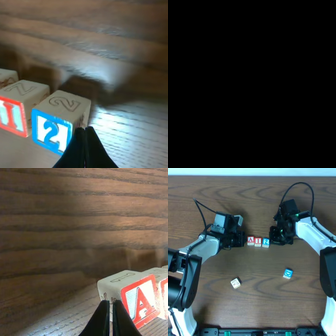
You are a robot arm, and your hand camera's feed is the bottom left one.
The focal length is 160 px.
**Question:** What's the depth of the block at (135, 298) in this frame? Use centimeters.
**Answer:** 9.1 cm.

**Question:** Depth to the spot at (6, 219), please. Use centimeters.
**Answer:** 9.6 cm.

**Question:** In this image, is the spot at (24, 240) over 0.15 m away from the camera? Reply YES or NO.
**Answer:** NO.

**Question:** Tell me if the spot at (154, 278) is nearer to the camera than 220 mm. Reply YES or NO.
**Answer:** YES.

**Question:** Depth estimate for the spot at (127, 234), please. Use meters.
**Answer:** 0.128 m.

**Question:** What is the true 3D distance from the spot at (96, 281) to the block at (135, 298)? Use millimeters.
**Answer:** 34 mm.

